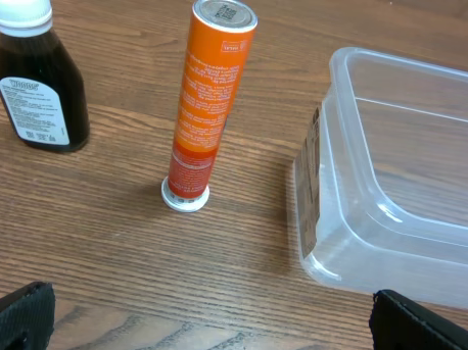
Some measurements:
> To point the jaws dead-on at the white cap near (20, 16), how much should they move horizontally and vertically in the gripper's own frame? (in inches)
left: 3.7; up: 3.0
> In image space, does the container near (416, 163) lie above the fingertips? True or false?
true
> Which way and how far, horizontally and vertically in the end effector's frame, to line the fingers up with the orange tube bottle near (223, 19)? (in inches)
right: 0.2; up: 2.9
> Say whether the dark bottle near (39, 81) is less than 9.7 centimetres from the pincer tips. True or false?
false
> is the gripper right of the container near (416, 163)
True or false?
false
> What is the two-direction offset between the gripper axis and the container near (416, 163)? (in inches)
right: 7.6; down: 1.9
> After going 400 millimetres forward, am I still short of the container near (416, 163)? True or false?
false
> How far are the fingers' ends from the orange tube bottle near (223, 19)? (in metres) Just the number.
0.106
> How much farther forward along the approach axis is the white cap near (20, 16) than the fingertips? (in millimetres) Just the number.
113
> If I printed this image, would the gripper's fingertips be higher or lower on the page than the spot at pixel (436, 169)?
lower
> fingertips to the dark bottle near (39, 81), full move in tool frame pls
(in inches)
left: 3.9; up: 1.7; forward: 5.0
